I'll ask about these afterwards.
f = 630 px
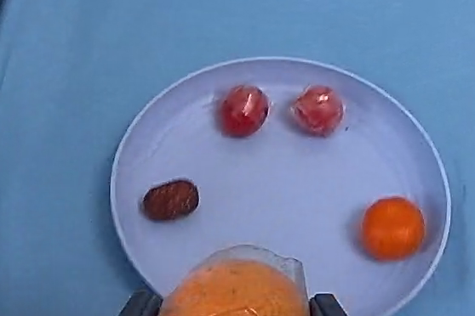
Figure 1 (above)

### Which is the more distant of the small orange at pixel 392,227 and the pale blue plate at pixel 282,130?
pale blue plate

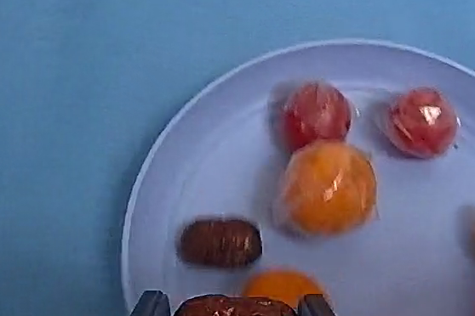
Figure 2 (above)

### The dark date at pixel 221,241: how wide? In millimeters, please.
21

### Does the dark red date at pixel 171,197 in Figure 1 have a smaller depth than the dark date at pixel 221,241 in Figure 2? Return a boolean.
false

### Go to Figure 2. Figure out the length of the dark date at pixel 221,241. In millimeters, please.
34

